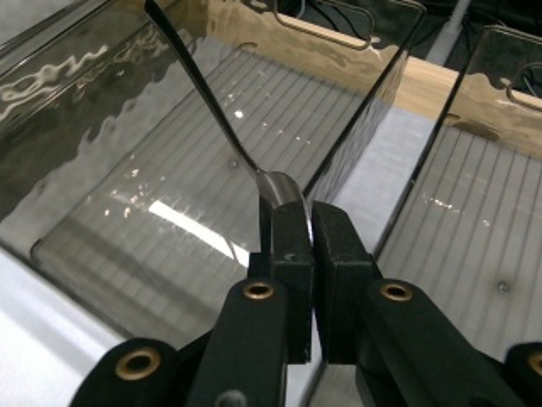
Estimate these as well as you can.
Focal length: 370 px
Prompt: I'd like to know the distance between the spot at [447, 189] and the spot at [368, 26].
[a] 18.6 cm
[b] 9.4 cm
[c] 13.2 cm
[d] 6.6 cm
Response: c

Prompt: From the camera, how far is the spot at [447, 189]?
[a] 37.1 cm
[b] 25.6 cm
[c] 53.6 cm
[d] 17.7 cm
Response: b

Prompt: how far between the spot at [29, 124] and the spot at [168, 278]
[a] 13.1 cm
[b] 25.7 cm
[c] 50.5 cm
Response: a

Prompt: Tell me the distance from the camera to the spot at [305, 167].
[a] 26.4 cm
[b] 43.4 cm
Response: a

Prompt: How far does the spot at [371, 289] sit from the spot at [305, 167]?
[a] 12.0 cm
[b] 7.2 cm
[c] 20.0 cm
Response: c

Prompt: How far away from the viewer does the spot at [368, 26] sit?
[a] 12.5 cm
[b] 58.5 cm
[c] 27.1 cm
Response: c

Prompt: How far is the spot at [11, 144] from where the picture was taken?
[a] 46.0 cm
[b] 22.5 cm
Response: b

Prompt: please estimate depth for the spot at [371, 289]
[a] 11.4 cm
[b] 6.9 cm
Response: b

